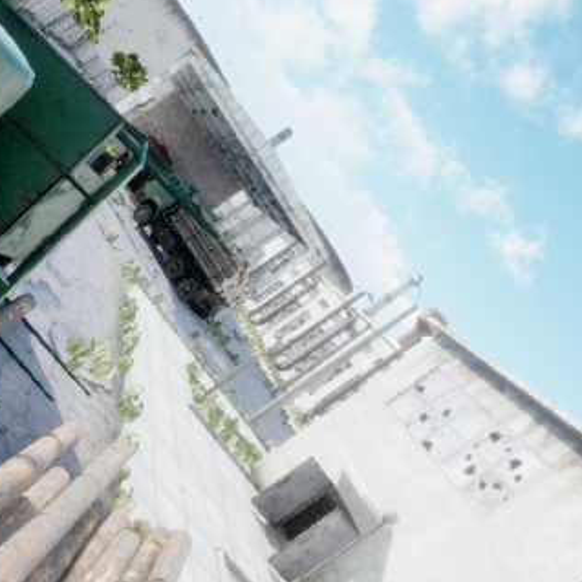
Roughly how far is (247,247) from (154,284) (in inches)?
656

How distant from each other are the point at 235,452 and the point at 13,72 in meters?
17.1

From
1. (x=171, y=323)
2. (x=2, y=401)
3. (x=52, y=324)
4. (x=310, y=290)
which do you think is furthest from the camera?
(x=310, y=290)

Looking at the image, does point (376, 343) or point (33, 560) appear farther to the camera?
point (376, 343)

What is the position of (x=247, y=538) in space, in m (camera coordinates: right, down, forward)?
(-1.11, 6.09, 14.77)

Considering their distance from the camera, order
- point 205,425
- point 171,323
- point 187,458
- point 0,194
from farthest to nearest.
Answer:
1. point 171,323
2. point 205,425
3. point 187,458
4. point 0,194

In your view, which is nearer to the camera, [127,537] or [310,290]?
[127,537]

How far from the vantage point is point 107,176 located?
32273 millimetres

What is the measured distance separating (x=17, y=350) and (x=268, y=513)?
1029 centimetres

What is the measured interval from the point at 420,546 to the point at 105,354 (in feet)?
28.2

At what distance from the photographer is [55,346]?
35.1 feet

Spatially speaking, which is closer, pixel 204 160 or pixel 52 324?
pixel 52 324

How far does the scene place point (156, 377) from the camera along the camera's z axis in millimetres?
16198

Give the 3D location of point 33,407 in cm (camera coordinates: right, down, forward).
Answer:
(-385, 171, 864)

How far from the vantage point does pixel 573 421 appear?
46.8ft

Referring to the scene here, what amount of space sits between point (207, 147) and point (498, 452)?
127ft

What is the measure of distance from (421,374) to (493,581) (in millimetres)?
7384

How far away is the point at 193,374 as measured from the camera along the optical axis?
20.5 metres

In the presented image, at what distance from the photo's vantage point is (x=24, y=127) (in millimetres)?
4742

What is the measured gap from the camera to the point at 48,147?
4710 mm

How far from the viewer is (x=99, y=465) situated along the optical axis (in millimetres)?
7453

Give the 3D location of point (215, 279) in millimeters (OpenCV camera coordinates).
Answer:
(-3971, -676, 29930)

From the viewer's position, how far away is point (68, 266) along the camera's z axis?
14990 millimetres
